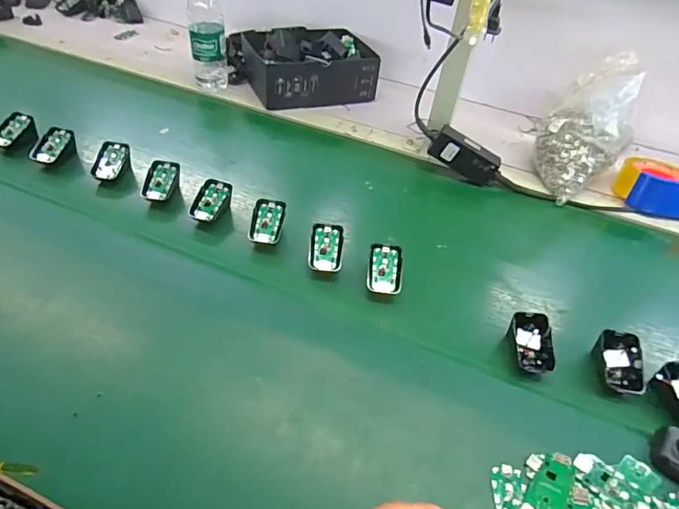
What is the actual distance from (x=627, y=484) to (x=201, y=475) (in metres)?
0.401

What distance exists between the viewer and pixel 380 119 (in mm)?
945

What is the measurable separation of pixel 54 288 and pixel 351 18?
0.889 m

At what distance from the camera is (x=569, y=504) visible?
431 mm

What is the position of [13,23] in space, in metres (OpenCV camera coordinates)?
(-0.812, -0.576, 1.131)

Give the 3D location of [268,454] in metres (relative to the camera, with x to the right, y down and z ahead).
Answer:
(-0.069, 0.195, 0.449)

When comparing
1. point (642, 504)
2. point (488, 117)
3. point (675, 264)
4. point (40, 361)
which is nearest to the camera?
point (642, 504)

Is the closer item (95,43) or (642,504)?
(642,504)

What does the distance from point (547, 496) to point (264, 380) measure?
11.58 inches

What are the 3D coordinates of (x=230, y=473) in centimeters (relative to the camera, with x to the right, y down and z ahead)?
(-10.4, 20.7, 43.5)

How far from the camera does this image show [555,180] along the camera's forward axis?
0.792m

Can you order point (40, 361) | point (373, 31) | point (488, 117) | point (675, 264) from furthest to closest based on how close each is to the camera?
point (373, 31) → point (488, 117) → point (675, 264) → point (40, 361)

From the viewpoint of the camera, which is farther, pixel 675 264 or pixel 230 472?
pixel 675 264

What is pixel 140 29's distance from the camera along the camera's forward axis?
1168 millimetres

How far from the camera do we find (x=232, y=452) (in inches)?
17.60

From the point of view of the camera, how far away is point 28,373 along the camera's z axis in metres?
0.475

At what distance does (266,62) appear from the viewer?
2.823 feet

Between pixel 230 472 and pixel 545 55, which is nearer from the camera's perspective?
pixel 230 472

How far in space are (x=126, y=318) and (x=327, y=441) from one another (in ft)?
0.893

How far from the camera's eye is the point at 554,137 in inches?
30.92

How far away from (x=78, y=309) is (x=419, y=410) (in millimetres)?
404

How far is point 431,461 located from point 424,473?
14mm

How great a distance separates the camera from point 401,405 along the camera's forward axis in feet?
1.613
